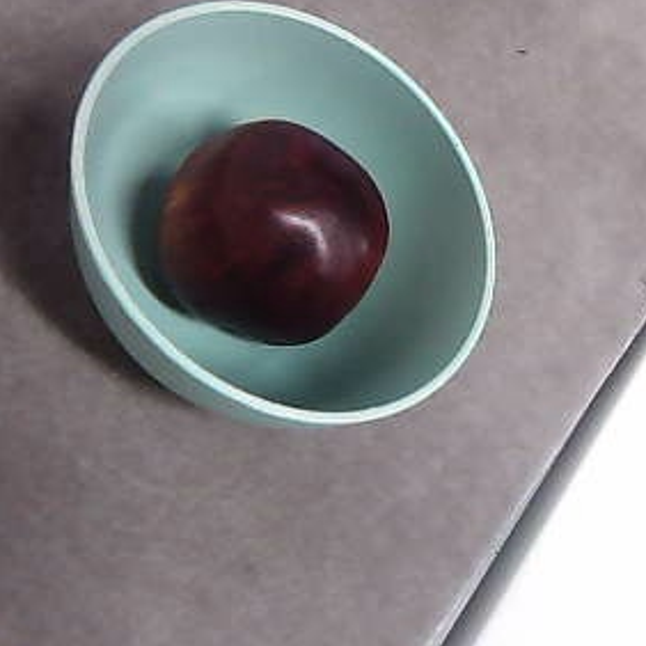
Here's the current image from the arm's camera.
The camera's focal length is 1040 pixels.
Let's figure out how wide the plum is. In cm, please. Leave out the unit.
Answer:
5.9
If you measured straight from the plum at (276,232) to the bowl at (445,223) with a ruler, what would you get, in cm? Leave out the unit.
Answer:
6.5
Tell me the distance between the camera and the bowl. In cm, please. Leave out the unit.
Answer:
31.8
In this picture, how far from the camera is the plum, in cm? Leave out the unit.
Answer:
27.1
